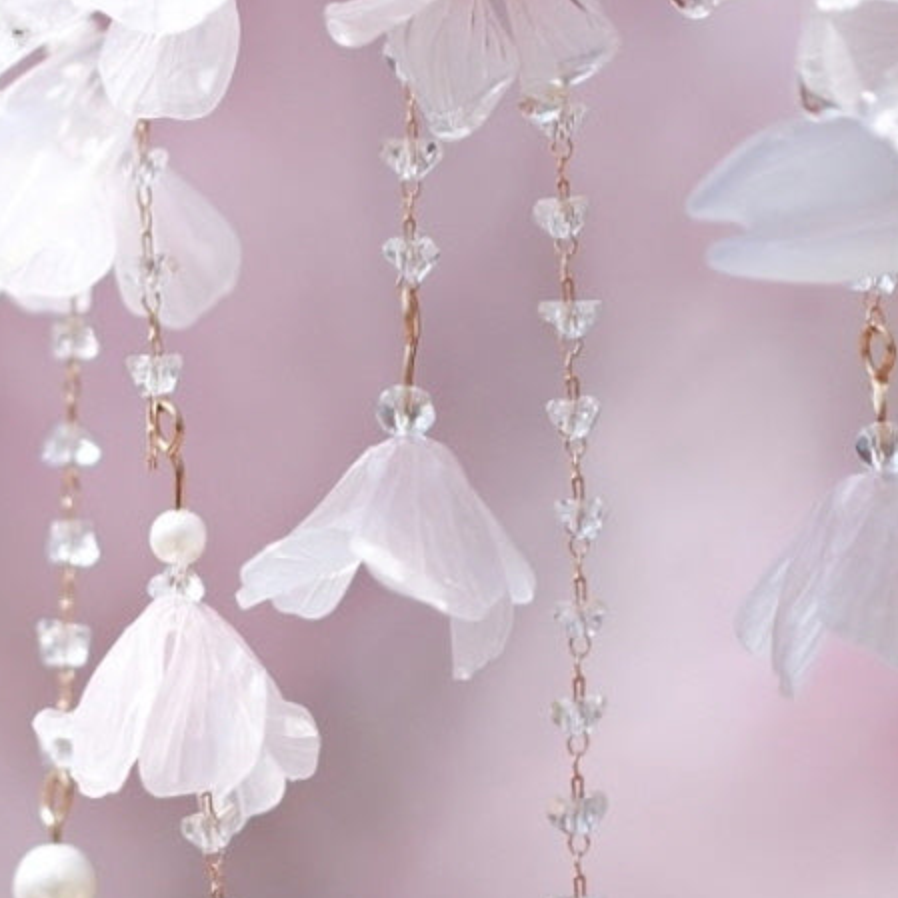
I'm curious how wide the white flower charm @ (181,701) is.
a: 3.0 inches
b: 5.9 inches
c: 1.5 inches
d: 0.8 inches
d
